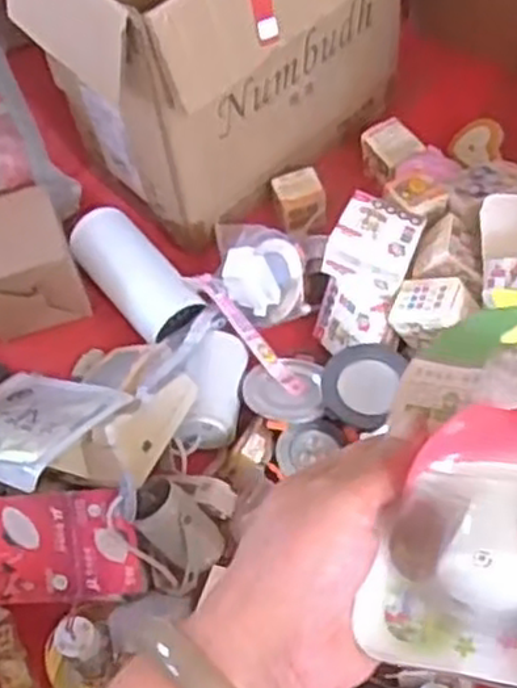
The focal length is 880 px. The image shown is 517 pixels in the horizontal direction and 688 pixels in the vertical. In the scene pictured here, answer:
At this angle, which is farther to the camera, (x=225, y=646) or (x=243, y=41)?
(x=243, y=41)

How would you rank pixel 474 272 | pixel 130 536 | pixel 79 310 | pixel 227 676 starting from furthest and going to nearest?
pixel 79 310, pixel 474 272, pixel 130 536, pixel 227 676

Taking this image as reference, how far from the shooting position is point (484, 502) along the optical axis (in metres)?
0.294

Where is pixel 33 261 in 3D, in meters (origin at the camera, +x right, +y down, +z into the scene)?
(-0.241, -0.083, 0.999)

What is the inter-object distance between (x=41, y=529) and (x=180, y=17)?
0.477 meters

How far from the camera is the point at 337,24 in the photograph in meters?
1.021

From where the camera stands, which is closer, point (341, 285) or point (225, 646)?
point (225, 646)

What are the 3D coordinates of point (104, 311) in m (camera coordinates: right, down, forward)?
(-0.176, -0.033, 1.050)

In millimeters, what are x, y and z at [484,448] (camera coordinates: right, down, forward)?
(77, 35, 293)

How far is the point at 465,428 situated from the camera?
29.6cm

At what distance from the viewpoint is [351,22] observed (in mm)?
1040

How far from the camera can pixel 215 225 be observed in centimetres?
105.9

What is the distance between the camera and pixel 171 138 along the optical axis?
93.3 cm

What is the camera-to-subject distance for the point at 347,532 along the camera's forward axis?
300 millimetres

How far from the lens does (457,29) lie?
1263 millimetres

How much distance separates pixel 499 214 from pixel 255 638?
69.9 centimetres

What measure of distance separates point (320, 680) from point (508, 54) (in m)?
1.099

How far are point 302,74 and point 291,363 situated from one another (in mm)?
325

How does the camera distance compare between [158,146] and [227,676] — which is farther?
[158,146]

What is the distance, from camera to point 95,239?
103.0 centimetres

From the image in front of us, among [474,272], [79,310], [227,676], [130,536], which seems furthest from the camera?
[79,310]

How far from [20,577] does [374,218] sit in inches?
19.58

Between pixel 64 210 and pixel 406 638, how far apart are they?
878 mm
